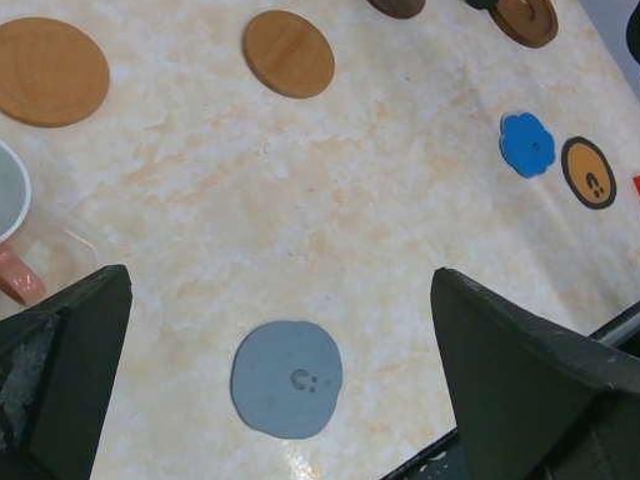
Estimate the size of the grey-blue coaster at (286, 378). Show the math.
Actual size: about 8.2 cm
Opposite edges: (286, 320), (286, 439)
Size in pixels = 439 - 320 = 119 px
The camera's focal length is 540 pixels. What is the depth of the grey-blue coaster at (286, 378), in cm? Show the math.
Distance = focal length * actual size / size in pixels = 540 * 8.2 / 119 = 37.2 cm
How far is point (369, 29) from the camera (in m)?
0.55
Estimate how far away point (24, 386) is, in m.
0.09
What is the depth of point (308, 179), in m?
0.46
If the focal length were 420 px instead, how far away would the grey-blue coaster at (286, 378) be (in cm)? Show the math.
Distance = focal length * actual size / size in pixels = 420 * 8.2 / 119 = 28.9 cm
